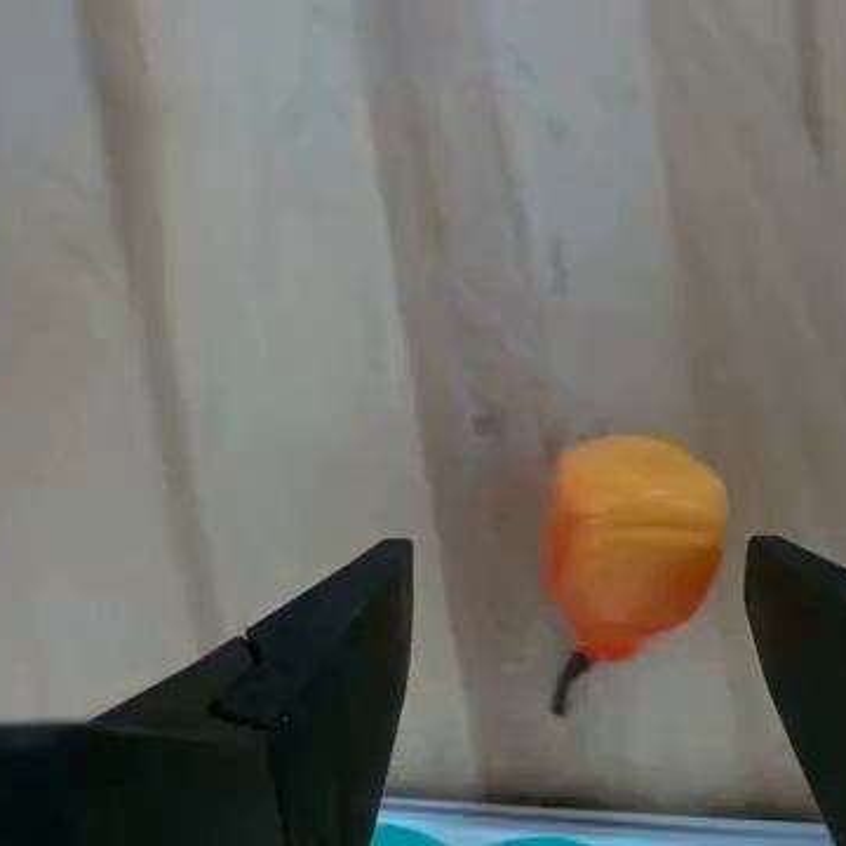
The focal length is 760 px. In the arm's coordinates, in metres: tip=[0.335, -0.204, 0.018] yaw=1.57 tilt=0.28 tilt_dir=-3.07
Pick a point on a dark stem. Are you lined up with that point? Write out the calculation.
Dark stem: at (567, 680)
Where the gripper would land: (576, 560)
Gap right in the image: about 0.000 m
Gap up in the image: about -0.027 m
Image right, in the arm's axes = (cos(yaw), sin(yaw)) = (cos(1.57), sin(1.57)) = (0.001, 1.000)
Image up, in the arm's axes = (-sin(yaw), cos(yaw)) = (-1.000, 0.001)
Move = gap right * image right + gap up * image up = 0.000 * (0.001, 1.000) + (-0.027) * (-1.000, 0.001) = (0.027, 0.000) m
Target = tip + move = (0.335, -0.204) + (0.027, 0.000) = (0.362, -0.204) m
Distance to move = sqrt(0.027^2 + 0.000^2) = 0.027 m
Lined up (within 0.02 m)? 0.027 >= 0.02, so no
